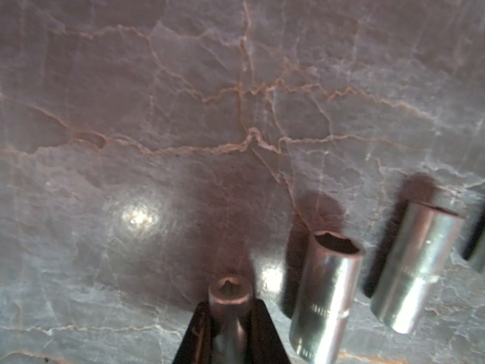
Left or right: which way must the jaws travel to line up with the long silver socket at [327, 288]? Format: JSON
Answer:
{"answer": "right"}
In the wrist image, what vertical offset does the long silver socket at [327, 288] have from the end effector's pointing axis? Give it in m. Format: JSON Use signs: + is down.
Answer:
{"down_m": -0.021}
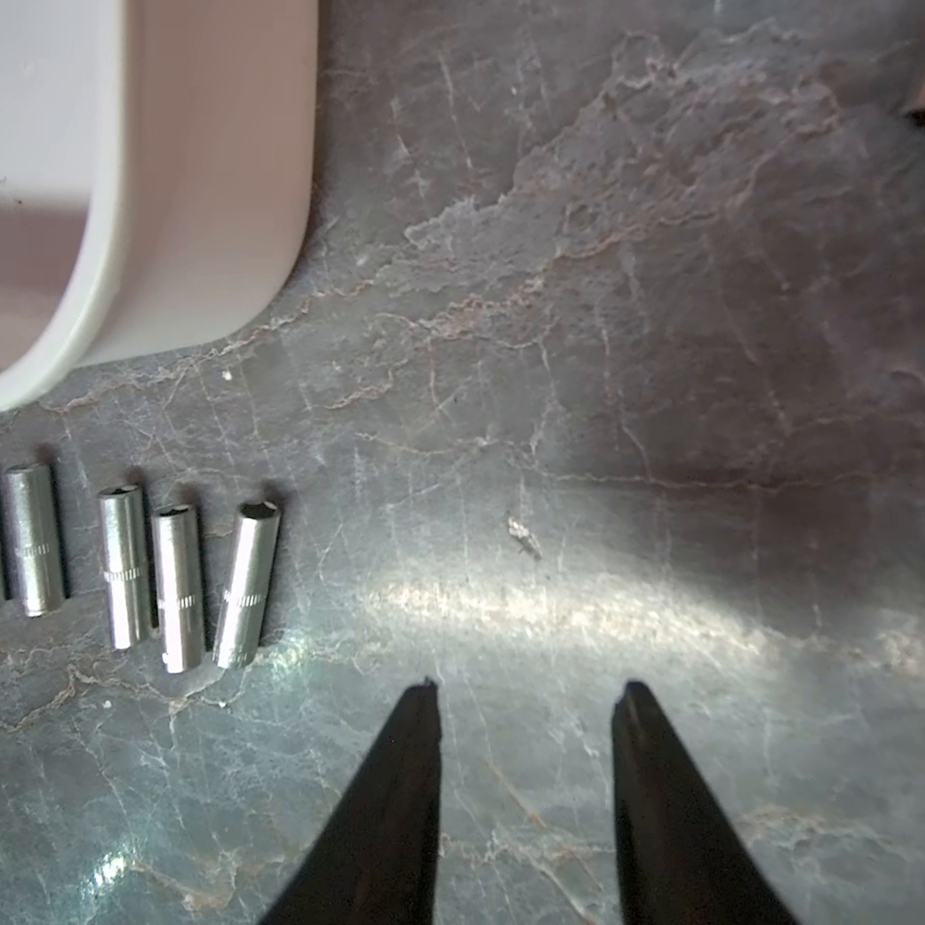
Left or right: which way must the jaws travel to line up with the upright-lying socket at [33, 527]? Format: JSON
Answer:
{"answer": "left"}
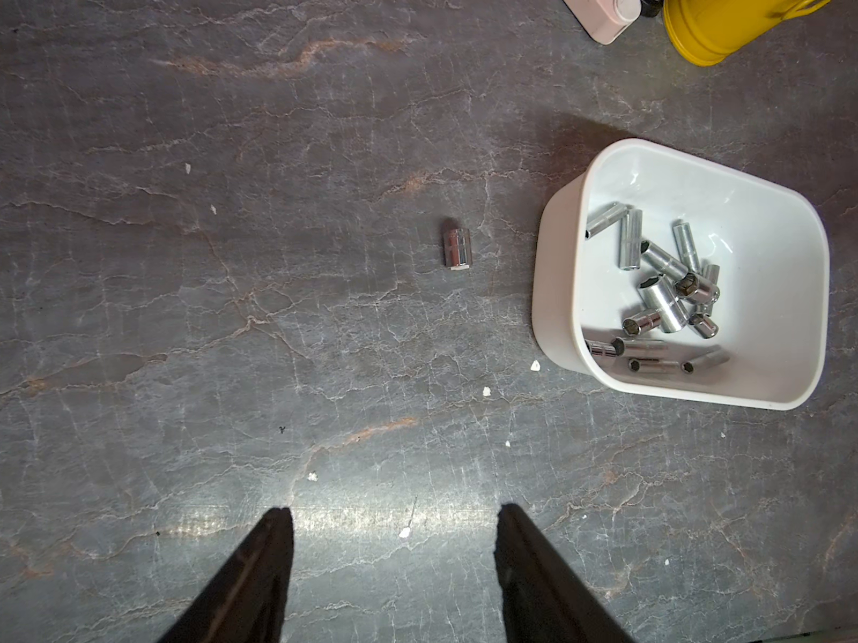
Left or right: which way must the jaws travel to line up with the thin chrome socket at [656, 289]? Format: JSON
Answer:
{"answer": "right"}
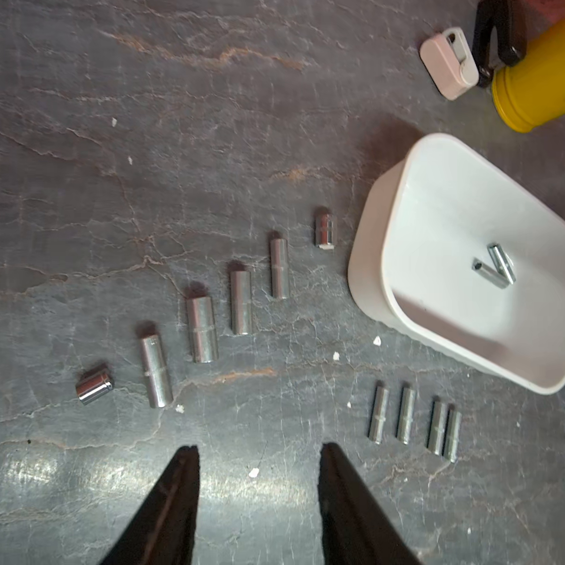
Left or right: which way must the jaws travel to line up with the slim socket at [278, 244]? Format: JSON
Answer:
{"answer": "right"}
